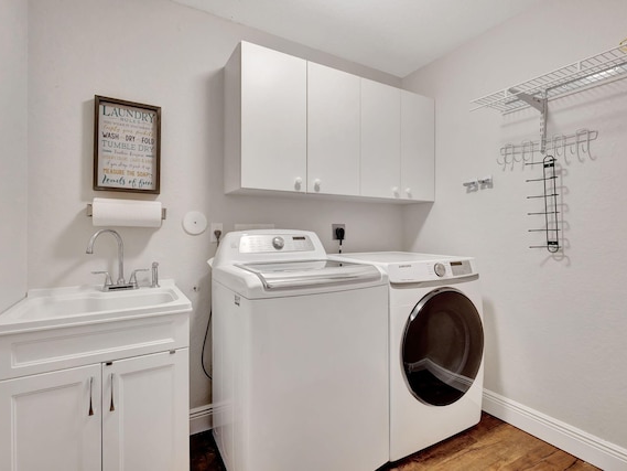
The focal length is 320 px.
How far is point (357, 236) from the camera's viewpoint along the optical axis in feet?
8.05

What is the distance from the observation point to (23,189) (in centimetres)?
146

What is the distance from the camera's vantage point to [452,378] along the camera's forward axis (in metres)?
1.74

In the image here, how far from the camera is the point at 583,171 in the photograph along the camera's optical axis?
1608 millimetres

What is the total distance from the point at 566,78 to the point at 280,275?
163 cm

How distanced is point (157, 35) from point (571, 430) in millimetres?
3040

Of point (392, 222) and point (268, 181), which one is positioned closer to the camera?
point (268, 181)

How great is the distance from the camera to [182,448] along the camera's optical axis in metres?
1.35

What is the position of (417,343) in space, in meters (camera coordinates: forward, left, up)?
(1.60, -0.52, -0.54)

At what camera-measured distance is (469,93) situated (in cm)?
216

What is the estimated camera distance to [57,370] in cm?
116

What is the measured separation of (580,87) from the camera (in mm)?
1608

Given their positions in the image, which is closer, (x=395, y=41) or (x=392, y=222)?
(x=395, y=41)

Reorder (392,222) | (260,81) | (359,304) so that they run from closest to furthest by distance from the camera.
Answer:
(359,304) → (260,81) → (392,222)

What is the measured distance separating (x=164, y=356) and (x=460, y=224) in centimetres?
194

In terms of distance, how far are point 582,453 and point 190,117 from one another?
2729mm

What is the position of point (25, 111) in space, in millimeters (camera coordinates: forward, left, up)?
(1492, 1297, 558)

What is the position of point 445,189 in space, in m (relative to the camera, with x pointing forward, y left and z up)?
(2.33, -0.96, 0.34)

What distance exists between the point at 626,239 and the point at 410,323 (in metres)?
1.06

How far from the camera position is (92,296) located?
60.5 inches

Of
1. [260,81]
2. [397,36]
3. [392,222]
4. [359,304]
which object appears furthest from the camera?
[392,222]

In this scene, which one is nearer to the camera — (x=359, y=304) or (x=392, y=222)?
(x=359, y=304)

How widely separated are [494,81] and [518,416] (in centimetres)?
203
